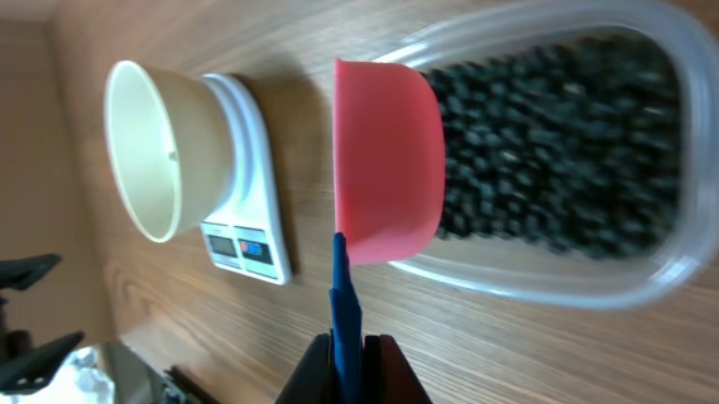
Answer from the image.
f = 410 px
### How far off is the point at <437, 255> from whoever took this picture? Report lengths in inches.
roughly 11.6 in

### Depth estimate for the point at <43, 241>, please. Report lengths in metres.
roughly 0.953 m

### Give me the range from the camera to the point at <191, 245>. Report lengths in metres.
roughly 0.600 m

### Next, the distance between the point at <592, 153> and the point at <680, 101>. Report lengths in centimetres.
roughly 3.2 cm

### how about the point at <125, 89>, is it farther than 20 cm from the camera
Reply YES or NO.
YES

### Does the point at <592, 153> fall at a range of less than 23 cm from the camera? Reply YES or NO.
YES

